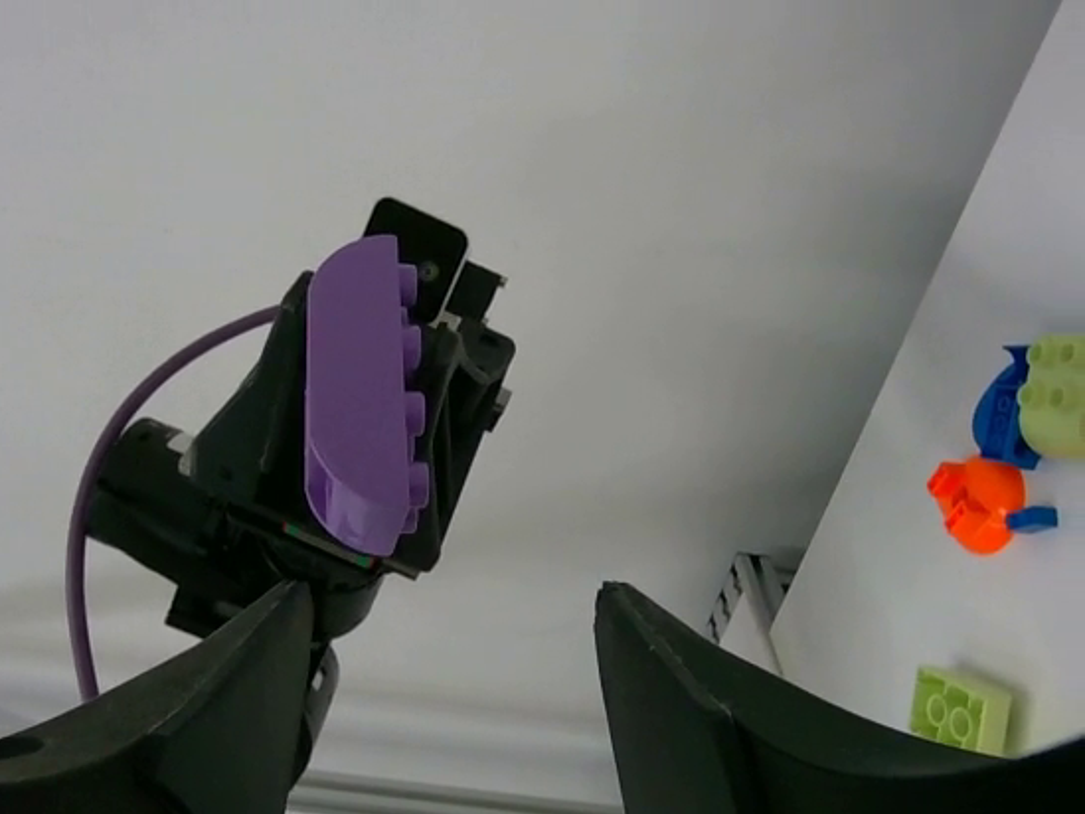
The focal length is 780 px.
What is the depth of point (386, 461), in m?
0.146
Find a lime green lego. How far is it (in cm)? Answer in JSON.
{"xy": [1052, 396], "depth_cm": 28.7}
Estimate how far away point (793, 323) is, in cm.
53.0
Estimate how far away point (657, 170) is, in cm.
47.9
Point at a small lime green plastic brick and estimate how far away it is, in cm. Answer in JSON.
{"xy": [959, 710], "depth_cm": 31.8}
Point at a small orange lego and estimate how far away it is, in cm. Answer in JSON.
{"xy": [977, 492], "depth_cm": 33.5}
